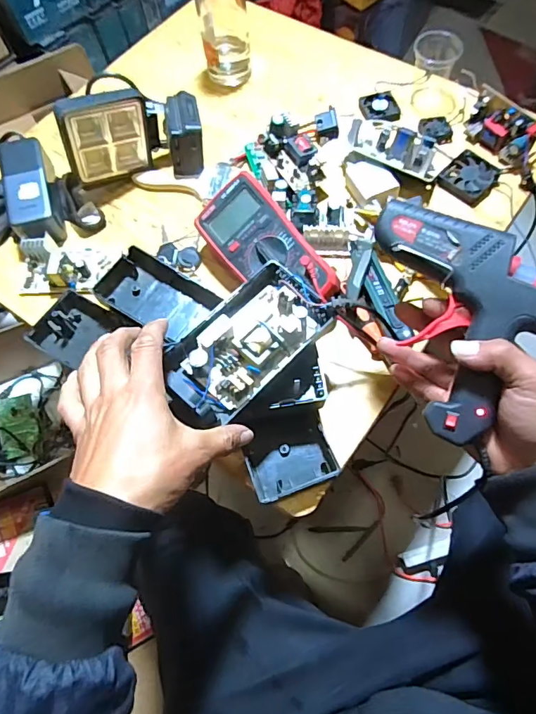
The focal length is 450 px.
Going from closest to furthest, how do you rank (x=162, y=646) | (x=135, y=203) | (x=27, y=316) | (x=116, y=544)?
(x=116, y=544), (x=162, y=646), (x=27, y=316), (x=135, y=203)

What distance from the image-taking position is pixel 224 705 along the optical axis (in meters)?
0.453

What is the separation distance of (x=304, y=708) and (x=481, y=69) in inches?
72.20

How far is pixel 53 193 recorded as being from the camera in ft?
2.038

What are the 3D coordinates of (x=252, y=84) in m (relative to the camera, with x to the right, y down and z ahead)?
(-0.024, -0.425, 0.737)

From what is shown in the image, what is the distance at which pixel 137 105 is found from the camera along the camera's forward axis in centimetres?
58.5

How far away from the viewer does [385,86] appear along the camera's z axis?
0.685 meters

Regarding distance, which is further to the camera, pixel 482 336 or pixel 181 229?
pixel 181 229

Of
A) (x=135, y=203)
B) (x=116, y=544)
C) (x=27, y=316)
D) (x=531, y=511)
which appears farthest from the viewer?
(x=135, y=203)

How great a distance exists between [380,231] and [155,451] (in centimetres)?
24.6

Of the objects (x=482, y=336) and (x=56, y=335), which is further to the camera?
(x=56, y=335)

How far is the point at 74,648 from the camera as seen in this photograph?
9.66 inches

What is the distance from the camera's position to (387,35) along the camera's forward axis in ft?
4.751

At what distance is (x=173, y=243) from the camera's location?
592mm

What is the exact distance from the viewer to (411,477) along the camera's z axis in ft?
3.147

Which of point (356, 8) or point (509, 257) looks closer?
point (509, 257)

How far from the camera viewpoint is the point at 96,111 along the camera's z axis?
0.567 meters

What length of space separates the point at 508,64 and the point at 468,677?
1765 millimetres

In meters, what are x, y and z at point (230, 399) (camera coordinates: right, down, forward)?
(-0.035, 0.041, 0.422)

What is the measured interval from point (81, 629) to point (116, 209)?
0.538 metres

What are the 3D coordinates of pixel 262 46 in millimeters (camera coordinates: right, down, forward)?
(-8, -506, 776)

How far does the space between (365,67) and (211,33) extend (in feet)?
0.776

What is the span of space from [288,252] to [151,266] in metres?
0.169
